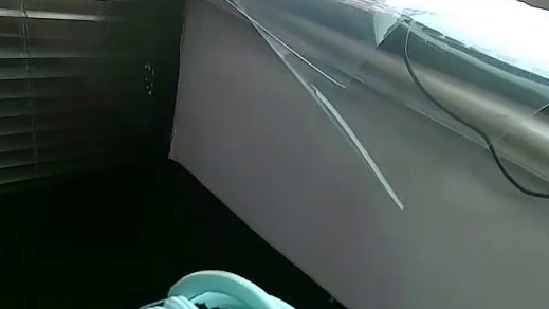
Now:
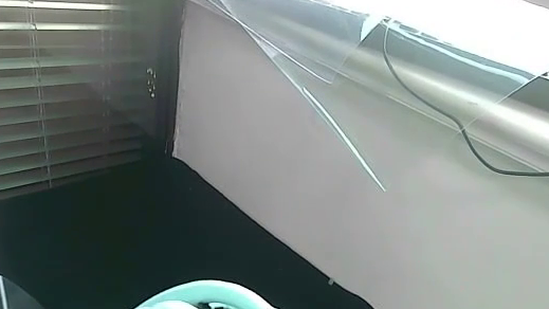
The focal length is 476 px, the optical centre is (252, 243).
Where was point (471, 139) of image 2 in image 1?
[499, 155]
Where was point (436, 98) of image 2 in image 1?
[461, 109]
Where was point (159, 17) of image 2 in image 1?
[160, 10]
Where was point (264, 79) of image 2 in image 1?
[270, 81]
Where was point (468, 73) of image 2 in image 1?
[497, 83]
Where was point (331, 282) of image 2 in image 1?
[332, 299]
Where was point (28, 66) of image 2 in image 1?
[17, 55]
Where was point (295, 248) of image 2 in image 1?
[295, 261]
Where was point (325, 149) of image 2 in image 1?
[332, 158]
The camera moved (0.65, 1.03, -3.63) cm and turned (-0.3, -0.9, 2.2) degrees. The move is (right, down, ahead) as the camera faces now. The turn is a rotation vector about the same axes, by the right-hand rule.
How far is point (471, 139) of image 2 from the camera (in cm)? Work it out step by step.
In image 1: (499, 155)
Lens distortion: small
With the camera's turn undone = (499, 155) rotated by (0.3, 0.9, -2.2) degrees = (505, 142)
Parallax in x = 505 - 471 = 34 px
Pixels from centre = 505 - 252 = 253 px
Depth = (focal length · move right - pixels from centre · move ahead) / parallax = (476 · 0.65 - 253 · (-3.63)) / 34 = (309.4 - (-918.39)) / 34 = 1227.79 / 34 = 36.1 cm
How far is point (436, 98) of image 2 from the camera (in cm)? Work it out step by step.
In image 1: (461, 109)
Lens distortion: small
With the camera's turn undone = (461, 109) rotated by (0.3, 0.9, -2.2) degrees = (465, 97)
Parallax in x = 465 - 436 = 29 px
Pixels from centre = 465 - 252 = 213 px
Depth = (focal length · move right - pixels from centre · move ahead) / parallax = (476 · 0.65 - 213 · (-3.63)) / 29 = (309.4 - (-773.19)) / 29 = 1082.59 / 29 = 37.3 cm
